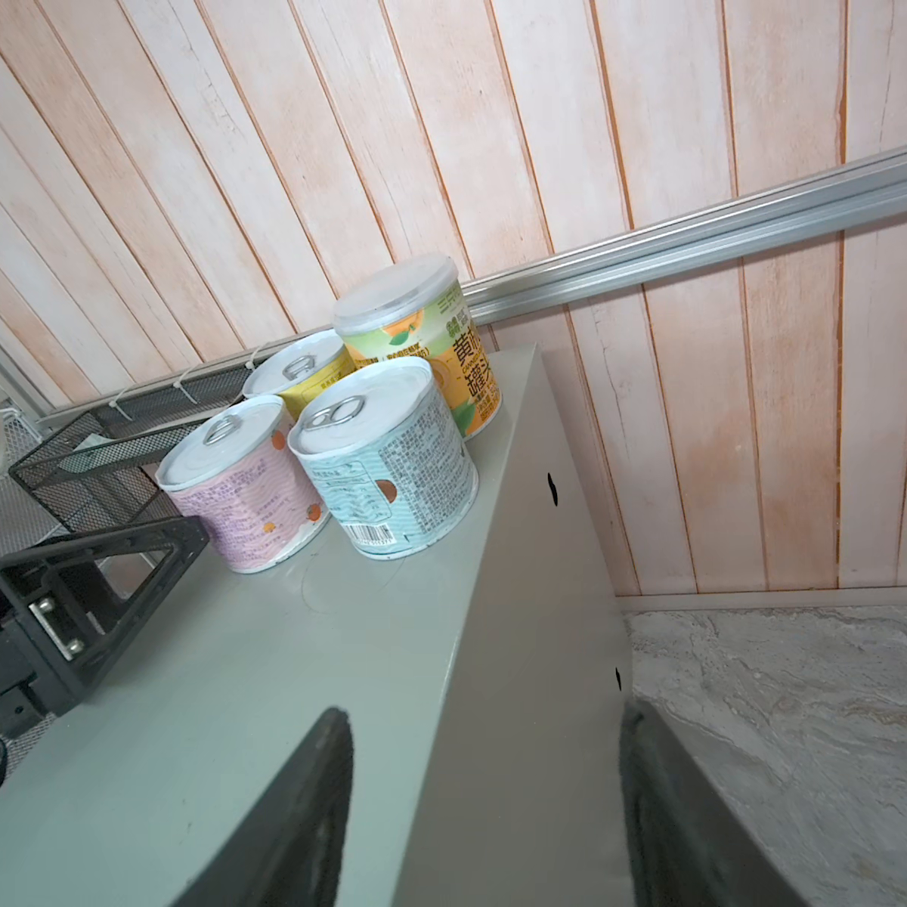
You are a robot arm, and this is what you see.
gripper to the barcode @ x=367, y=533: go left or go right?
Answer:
Left
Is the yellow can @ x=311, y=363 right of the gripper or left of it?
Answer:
Left
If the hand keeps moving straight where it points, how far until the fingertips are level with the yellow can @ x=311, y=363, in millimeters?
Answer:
About 248 millimeters
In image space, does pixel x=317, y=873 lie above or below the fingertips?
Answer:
Below
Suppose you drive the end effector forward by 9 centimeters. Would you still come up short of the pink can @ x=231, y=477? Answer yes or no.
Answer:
Yes
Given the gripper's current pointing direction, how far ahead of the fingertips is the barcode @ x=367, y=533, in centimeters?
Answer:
About 13.6 centimeters
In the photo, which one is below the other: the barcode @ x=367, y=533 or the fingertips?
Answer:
The fingertips
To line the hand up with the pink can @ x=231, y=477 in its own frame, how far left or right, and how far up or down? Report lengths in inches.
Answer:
Left 4.6 inches and down 1.5 inches
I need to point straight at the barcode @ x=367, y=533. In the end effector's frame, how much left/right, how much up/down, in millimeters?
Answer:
Left 49 millimeters and down 56 millimeters
